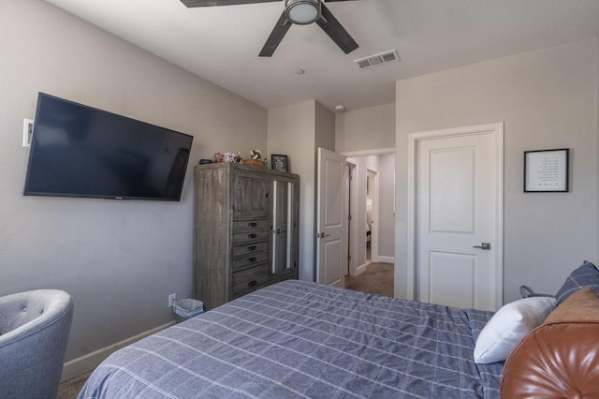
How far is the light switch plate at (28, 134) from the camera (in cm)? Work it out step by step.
Edges: (28, 119), (26, 147)
True size ≈ 19.2 cm
Apparent size = √((28 − 26)² + (147 − 119)²) = 28 px
Focal length ≈ 280 px
Distance = focal length × true size / apparent size = 280 × 19.2 / 28 = 192.0 cm
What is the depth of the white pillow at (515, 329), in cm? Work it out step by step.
Edges: (476, 363), (543, 296)
True size ≈ 35.3 cm
Apparent size = √((543 − 476)² + (363 − 296)²) = 95 px
Distance = focal length × true size / apparent size = 280 × 35.3 / 95 = 104.0 cm
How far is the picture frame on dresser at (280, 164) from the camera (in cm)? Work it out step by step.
Edges: (270, 163), (289, 163)
True size ≈ 25.3 cm
Apparent size = 289 − 270 = 19 px
Distance = focal length × true size / apparent size = 280 × 25.3 / 19 = 372.8 cm
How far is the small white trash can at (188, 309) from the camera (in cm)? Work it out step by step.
Edges: (173, 308), (204, 308)
True size ≈ 30.5 cm
Apparent size = 204 − 173 = 31 px
Distance = focal length × true size / apparent size = 280 × 30.5 / 31 = 275.5 cm
